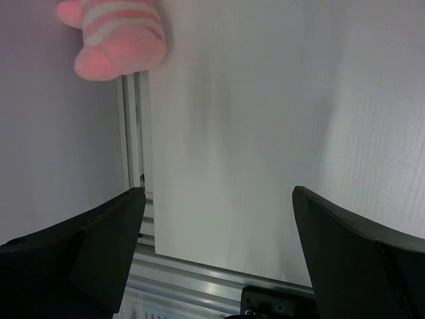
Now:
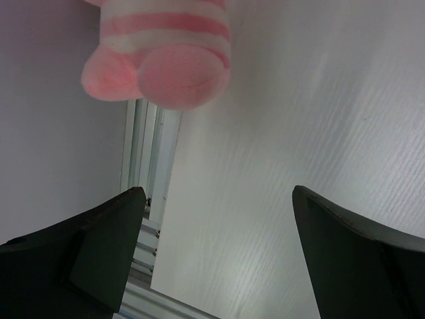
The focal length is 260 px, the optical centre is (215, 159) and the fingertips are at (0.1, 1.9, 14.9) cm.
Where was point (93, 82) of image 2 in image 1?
[82, 66]
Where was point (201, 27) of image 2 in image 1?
[136, 15]
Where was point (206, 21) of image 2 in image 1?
[138, 11]
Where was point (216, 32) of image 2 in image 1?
[146, 16]
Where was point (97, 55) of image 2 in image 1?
[83, 51]
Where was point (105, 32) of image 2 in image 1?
[85, 37]
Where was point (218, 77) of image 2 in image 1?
[153, 41]
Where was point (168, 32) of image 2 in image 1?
[117, 22]
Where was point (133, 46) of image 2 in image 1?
[101, 36]
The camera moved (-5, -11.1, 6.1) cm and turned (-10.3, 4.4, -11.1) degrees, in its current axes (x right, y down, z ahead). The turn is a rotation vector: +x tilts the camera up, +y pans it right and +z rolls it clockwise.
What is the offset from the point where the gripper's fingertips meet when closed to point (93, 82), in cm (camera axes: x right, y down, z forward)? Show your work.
Match in image 1: (82, 66)
Lens distortion: small
Without the rotation = (82, 66) rotated by (10.3, -4.4, 11.1) degrees = (70, -27)
Shift in y = -27 - 82 = -109 px
Pixels from centre = -27 - 159 = -186 px
Depth = (focal length × move down - pixels from centre × move ahead) / shift = (260 × (-11.1) - (-186) × 6.1) / (-109) = (-2886 - (-1134.6)) / (-109) = -1751.4 / (-109) = 16.1 cm
Right of the camera = (x - centre x) × depth / focal length = (93 - 215) × 16.1 / 260 = -7.6 cm
Down from the camera = (y - centre y) × depth / focal length = (82 - 159) × 16.1 / 260 = -4.8 cm
Offset = (right, down, depth) - fingertips = (-7.6, -4.8, 16.1) - (0.1, 1.9, 14.9) = (-7.7, -6.7, 1.2) cm
Between the fingers? no
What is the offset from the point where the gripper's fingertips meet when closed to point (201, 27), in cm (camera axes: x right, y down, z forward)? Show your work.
Match in image 1: (136, 15)
Lens distortion: small
Without the rotation = (136, 15) rotated by (10.3, -4.4, 11.1) degrees = (140, -76)
Shift in y = -76 - 27 = -103 px
Pixels from centre = -76 - 159 = -235 px
Depth = (focal length × move down - pixels from centre × move ahead) / shift = (260 × (-11.1) - (-235) × 6.1) / (-103) = (-2886 - (-1433.5)) / (-103) = -1452.5 / (-103) = 14.1 cm
Right of the camera = (x - centre x) × depth / focal length = (201 - 215) × 14.1 / 260 = -0.8 cm
Down from the camera = (y - centre y) × depth / focal length = (27 - 159) × 14.1 / 260 = -7.2 cm
Offset = (right, down, depth) - fingertips = (-0.8, -7.2, 14.1) - (0.1, 1.9, 14.9) = (-0.9, -9.1, -0.8) cm
Between the fingers? no
